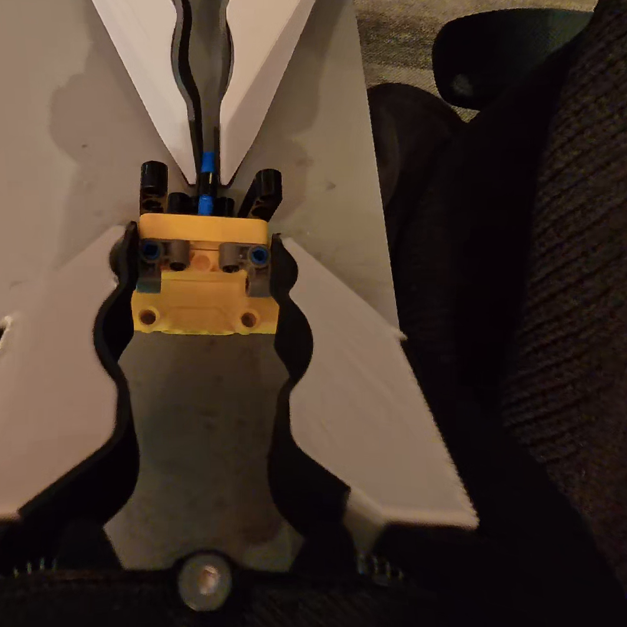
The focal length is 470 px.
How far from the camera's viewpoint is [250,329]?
15.0cm

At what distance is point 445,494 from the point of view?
7.3cm

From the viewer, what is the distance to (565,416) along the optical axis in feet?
0.564

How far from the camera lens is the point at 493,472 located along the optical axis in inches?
3.03

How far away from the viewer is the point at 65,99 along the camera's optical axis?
152mm

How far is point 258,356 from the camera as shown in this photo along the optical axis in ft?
0.518

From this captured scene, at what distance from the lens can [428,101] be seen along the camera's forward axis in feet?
1.139

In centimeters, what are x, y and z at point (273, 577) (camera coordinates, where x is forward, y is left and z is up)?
(5.6, 0.5, -2.9)

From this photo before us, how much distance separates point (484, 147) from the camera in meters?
0.238

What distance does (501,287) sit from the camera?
0.624 ft
